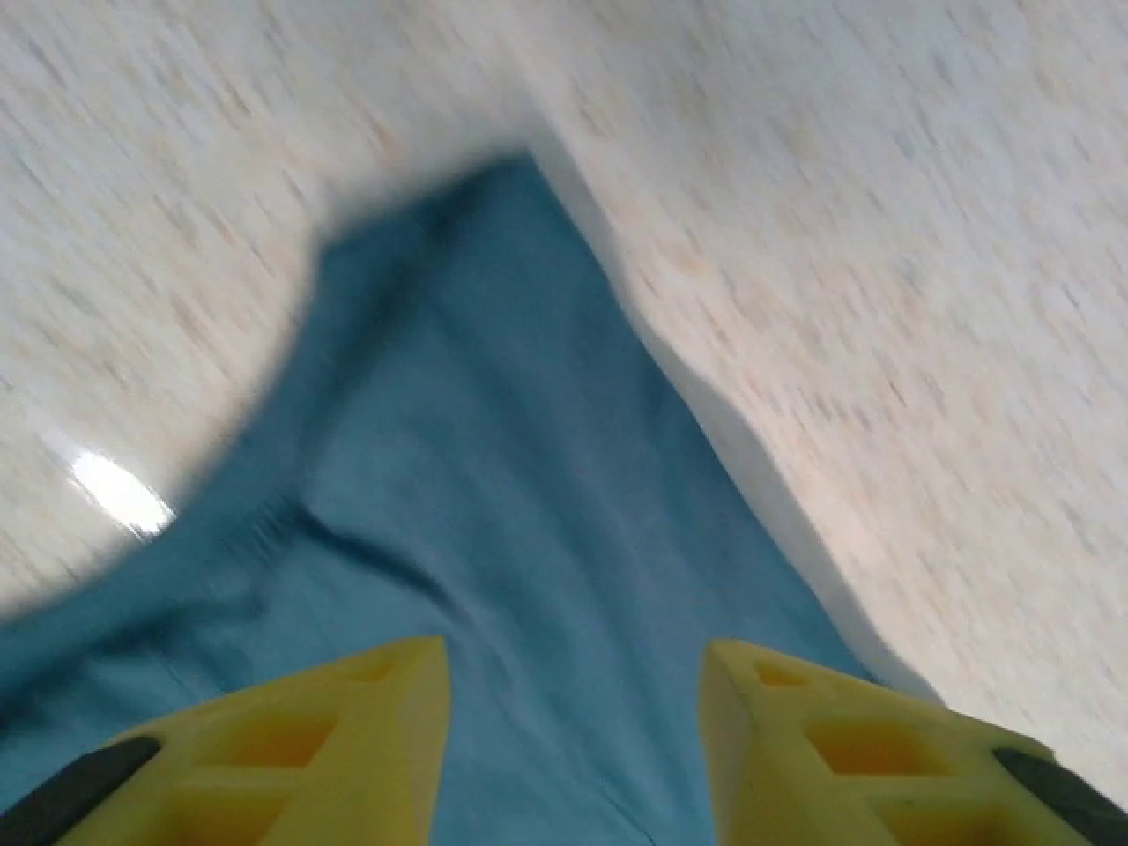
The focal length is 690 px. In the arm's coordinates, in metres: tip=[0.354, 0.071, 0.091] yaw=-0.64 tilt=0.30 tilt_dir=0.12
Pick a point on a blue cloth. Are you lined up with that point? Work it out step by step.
Blue cloth: pixel (471, 466)
Going straight down, the gripper lands at: (502, 477)
Error right in the image ≈ -0.008 m
Error up in the image ≈ 0.004 m
Image right, in the arm's axes = (cos(yaw), sin(yaw)) = (cos(-0.64), sin(-0.64)) = (0.802, -0.597)
Image up, in the arm's axes = (-sin(yaw), cos(yaw)) = (0.597, 0.802)
Move = error right × image right + error up × image up = -0.008 × (0.802, -0.597) + 0.004 × (0.597, 0.802) = (-0.004, 0.008) m
Goal = tip + move = (0.354, 0.071) + (-0.004, 0.008) = (0.350, 0.079) m
Length of the move = √((-0.004)² + 0.008²) = 0.009 m
Lined up (within 0.02 m)? 0.009 < 0.02, so yes
